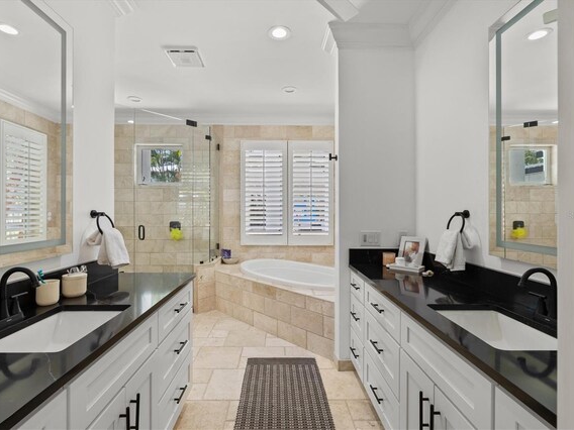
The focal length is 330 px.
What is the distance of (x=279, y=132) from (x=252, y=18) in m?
2.44

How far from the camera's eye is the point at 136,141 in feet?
13.6

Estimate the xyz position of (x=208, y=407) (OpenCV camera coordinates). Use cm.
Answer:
(-53, 129, 220)

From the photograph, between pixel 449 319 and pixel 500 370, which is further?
pixel 449 319

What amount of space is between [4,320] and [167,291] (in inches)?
26.5

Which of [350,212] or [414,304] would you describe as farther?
[350,212]

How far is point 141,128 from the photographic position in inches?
162

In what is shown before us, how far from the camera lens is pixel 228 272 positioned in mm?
4238

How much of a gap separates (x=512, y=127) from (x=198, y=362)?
2.82 metres

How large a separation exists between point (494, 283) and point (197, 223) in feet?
11.5

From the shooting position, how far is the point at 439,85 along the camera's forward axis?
2.29 meters

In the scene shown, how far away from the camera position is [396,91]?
2.68 meters

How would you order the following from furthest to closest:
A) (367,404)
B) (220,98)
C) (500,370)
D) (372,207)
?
(220,98) > (372,207) > (367,404) > (500,370)

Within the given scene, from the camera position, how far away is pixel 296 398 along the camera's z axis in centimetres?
230

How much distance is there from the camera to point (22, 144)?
1.43 meters

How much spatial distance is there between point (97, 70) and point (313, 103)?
2814 mm

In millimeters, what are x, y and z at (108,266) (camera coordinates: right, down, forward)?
(-1119, 327, 2050)

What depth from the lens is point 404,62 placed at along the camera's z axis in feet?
8.77

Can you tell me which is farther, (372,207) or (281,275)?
(281,275)

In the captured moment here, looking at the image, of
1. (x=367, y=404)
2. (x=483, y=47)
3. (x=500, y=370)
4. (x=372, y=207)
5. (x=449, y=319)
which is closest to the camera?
(x=500, y=370)

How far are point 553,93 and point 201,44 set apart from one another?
251cm

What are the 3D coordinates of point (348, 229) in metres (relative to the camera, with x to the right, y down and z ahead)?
(0.48, 0.12, 2.64)

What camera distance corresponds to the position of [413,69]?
2.68 m
